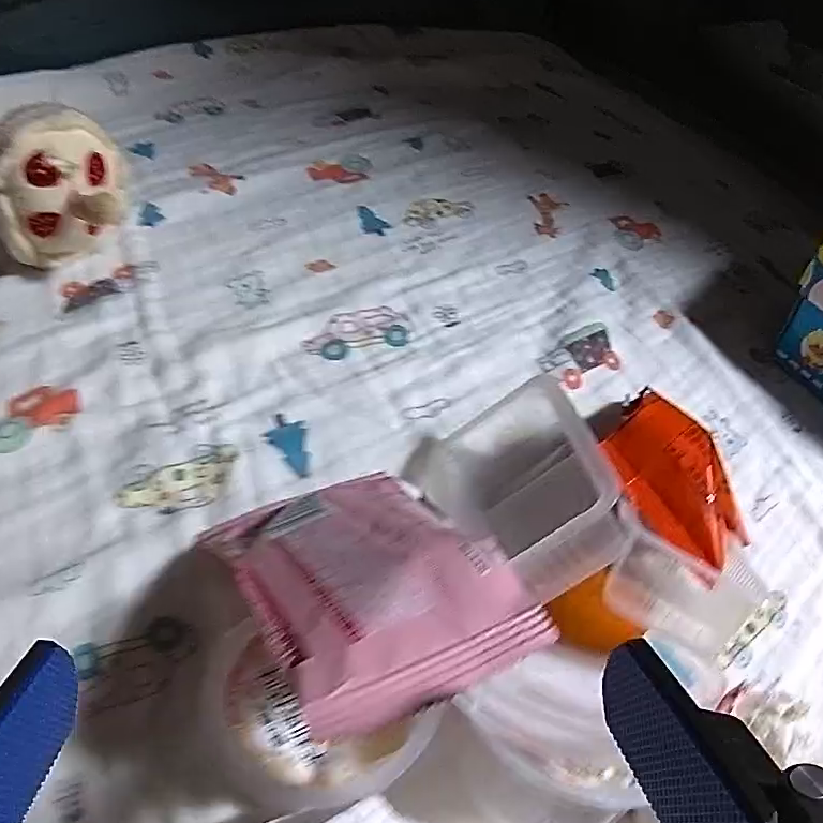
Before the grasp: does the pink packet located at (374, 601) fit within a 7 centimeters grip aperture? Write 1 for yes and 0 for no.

1

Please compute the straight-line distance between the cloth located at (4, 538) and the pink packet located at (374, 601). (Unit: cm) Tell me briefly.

roughly 16.3 centimeters

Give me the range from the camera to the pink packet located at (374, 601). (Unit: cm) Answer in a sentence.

I'd say 14.6 centimeters.

